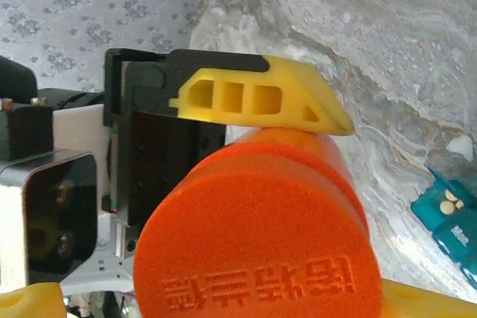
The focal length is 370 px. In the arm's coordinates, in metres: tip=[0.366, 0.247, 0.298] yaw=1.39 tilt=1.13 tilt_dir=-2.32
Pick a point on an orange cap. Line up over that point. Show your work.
Orange cap: pixel (258, 279)
Spot straight below the gripper: (205, 297)
Error right in the image: about 0.024 m
Error up in the image: about 0.009 m
Image right, in the arm's axes = (cos(yaw), sin(yaw)) = (cos(1.39), sin(1.39)) = (0.180, 0.984)
Image up, in the arm's axes = (-sin(yaw), cos(yaw)) = (-0.984, 0.180)
Move = error right * image right + error up * image up = 0.024 * (0.180, 0.984) + 0.009 * (-0.984, 0.180) = (-0.005, 0.025) m
Target = tip + move = (0.366, 0.247) + (-0.005, 0.025) = (0.361, 0.272) m
Length of the move = sqrt((-0.005)^2 + 0.025^2) = 0.025 m
Lined up before moving (within 0.02 m)? 0.025 >= 0.02, so no
